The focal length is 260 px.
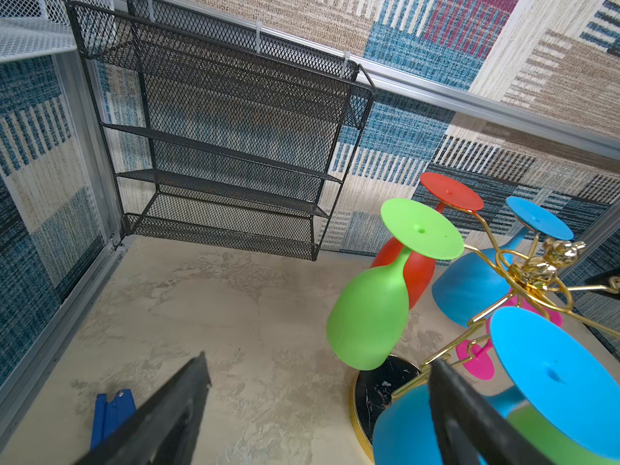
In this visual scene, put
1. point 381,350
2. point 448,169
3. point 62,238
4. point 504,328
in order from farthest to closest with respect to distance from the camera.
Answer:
point 448,169, point 62,238, point 381,350, point 504,328

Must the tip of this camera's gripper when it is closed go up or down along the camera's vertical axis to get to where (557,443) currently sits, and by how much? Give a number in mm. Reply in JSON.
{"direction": "down", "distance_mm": 47}

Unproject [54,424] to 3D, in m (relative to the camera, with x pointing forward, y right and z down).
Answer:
(0.317, -0.296, 0.209)

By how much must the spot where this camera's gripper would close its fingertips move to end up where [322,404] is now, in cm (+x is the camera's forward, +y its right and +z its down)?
(29.9, 1.7, 19.1)

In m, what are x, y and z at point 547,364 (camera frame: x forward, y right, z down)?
(0.147, 0.137, 0.071)

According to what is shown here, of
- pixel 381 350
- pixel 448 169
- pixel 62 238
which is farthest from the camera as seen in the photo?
pixel 448 169

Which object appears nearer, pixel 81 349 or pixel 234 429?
pixel 234 429

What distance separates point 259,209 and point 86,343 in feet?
1.103

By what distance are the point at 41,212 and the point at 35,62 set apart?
19.2 centimetres

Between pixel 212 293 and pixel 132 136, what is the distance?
297mm

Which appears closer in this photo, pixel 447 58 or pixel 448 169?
pixel 447 58

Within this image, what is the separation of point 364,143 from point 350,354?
385 mm

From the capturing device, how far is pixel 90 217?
513mm

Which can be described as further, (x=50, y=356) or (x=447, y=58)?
(x=447, y=58)

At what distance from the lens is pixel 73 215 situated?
463 millimetres

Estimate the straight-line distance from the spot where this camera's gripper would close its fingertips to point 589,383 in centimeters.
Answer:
16.6

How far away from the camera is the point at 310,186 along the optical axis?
1.795 ft

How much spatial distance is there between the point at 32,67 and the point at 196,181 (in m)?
0.240

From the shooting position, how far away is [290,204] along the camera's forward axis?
1.769 feet

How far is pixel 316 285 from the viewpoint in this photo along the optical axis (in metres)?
0.562

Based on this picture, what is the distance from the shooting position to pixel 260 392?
0.389m

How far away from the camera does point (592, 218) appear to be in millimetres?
692

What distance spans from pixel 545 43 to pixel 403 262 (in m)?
0.488

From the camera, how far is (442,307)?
1.268 ft

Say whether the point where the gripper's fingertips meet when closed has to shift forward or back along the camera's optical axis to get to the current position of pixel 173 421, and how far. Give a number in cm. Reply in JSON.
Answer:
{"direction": "back", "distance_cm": 2.5}

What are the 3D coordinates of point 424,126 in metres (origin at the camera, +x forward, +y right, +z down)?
(0.509, 0.229, -0.200)

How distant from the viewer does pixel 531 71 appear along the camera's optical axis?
1.487 feet
